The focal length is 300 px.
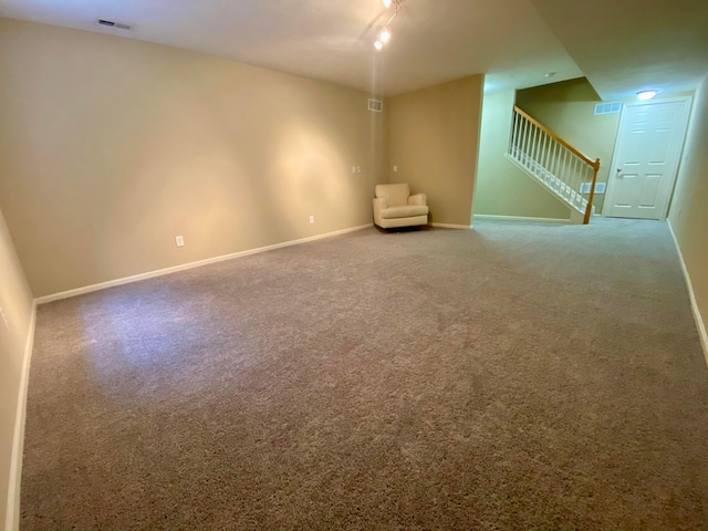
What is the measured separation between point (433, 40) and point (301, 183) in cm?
242

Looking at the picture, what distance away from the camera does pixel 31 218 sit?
103 inches

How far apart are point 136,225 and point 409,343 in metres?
3.06

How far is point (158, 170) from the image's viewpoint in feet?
10.5

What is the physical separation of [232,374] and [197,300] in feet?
4.19

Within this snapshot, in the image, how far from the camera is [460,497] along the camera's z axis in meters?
0.97

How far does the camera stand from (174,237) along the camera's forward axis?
3434 mm

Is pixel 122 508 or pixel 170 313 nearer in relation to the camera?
pixel 122 508

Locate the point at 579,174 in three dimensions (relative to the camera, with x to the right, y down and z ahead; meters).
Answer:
(4.38, -1.77, 5.86)

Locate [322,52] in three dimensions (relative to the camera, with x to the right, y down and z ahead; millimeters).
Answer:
(-360, -2434, 3443)

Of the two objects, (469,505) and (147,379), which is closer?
(469,505)

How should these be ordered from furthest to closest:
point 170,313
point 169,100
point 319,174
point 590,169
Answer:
1. point 590,169
2. point 319,174
3. point 169,100
4. point 170,313

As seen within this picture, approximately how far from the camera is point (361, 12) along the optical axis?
101 inches

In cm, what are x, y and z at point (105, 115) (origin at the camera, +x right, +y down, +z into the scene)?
(-234, -141, 283)

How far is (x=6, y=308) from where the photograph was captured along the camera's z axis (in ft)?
5.72

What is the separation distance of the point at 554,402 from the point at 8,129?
13.9ft

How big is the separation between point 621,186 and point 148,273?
8.00 metres

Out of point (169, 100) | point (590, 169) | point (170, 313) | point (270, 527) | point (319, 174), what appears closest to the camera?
point (270, 527)

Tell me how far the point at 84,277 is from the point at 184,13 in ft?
8.34

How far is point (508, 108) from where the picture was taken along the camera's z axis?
559 centimetres

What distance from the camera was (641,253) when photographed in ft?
11.6

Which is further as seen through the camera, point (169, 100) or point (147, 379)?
point (169, 100)

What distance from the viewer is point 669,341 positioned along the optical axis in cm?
180
